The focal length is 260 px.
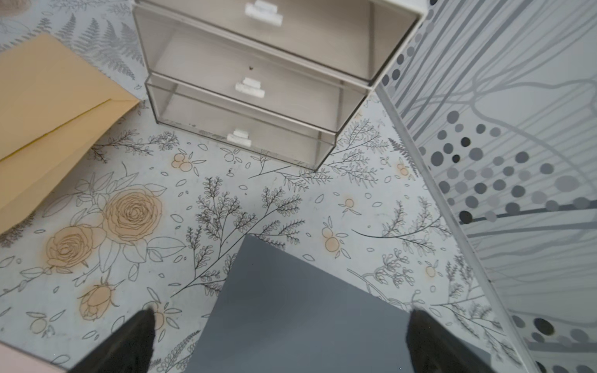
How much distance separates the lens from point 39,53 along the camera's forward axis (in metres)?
0.210

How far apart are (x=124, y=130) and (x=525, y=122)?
14.40 inches

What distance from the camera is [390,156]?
0.282 metres

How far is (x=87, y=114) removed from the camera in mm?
202

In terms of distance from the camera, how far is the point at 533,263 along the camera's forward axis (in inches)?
11.00

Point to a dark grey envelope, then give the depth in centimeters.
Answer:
[299,359], 18.2 centimeters

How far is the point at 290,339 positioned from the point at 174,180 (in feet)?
0.464

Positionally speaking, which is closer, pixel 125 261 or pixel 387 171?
pixel 125 261

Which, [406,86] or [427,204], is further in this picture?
[406,86]

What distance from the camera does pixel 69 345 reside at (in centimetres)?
14.8

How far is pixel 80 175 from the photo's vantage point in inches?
7.22

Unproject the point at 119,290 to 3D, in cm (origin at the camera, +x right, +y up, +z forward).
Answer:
(-11.8, -6.3, 16.5)

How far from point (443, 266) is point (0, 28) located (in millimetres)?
442

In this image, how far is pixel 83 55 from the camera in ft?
0.730

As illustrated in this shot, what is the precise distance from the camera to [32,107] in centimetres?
19.0

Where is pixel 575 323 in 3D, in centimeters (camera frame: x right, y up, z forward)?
(25.1, -11.5, 26.0)

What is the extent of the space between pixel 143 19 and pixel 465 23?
0.315 m
